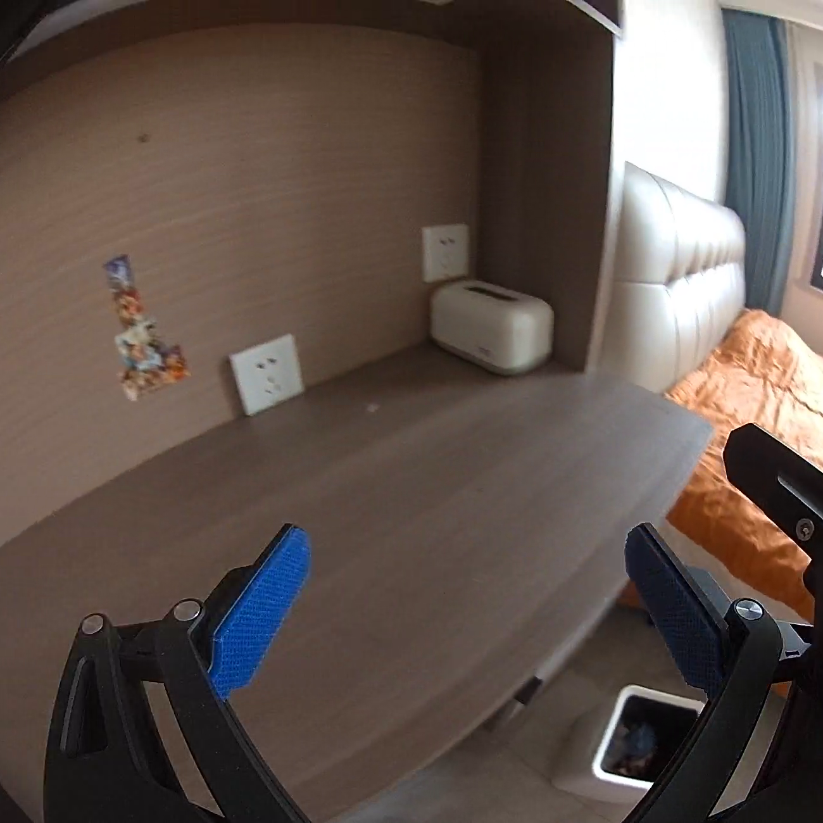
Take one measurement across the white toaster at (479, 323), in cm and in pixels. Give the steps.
Physical span ≈ 18.5 cm
Endpoints: (432, 309), (551, 346)
Span in the image = sqrt((551 - 432)^2 + (346 - 309)^2) = 125 px
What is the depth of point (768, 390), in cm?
107.6
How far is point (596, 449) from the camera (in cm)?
40.9
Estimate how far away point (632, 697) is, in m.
0.584
